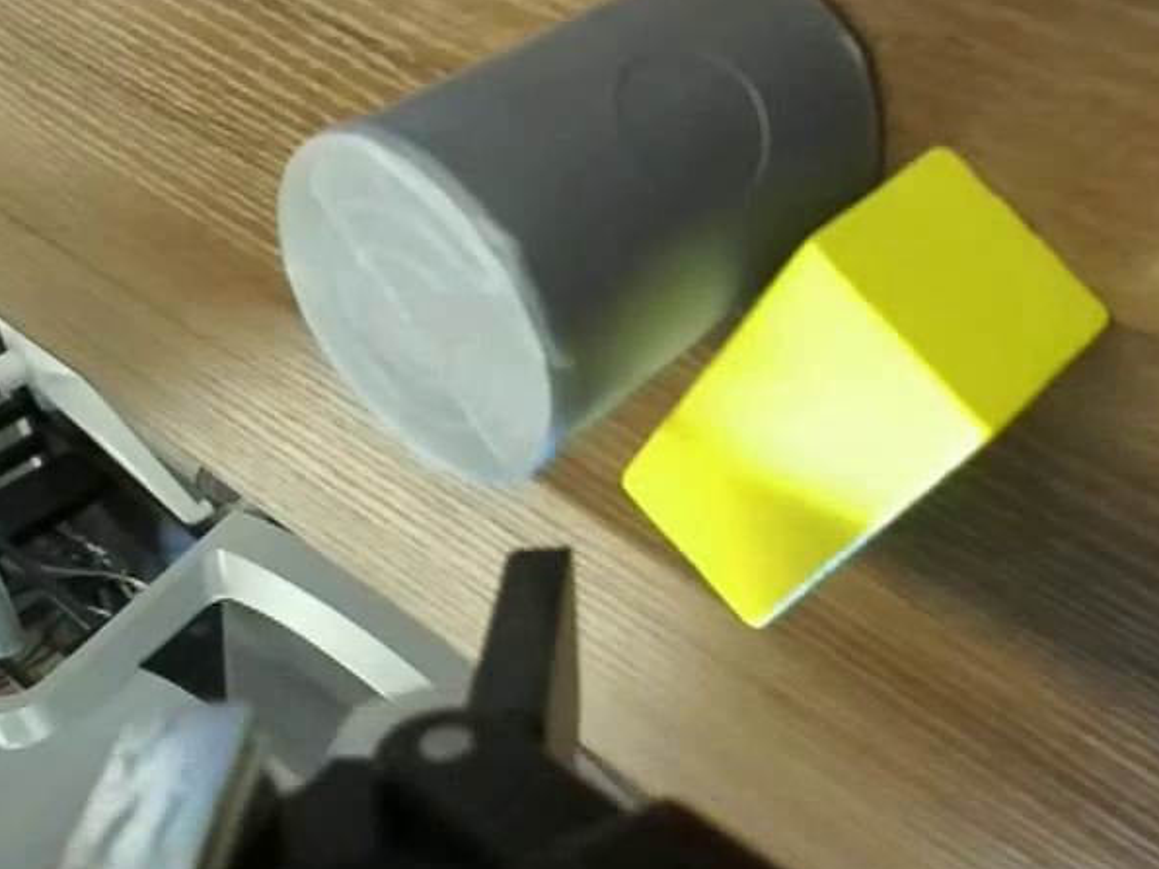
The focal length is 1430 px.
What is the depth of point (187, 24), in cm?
26.6
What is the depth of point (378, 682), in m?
0.940
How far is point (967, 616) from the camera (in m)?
0.209
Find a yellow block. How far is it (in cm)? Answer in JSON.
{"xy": [858, 384], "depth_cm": 16.0}
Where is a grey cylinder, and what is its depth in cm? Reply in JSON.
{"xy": [653, 170], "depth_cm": 15.1}
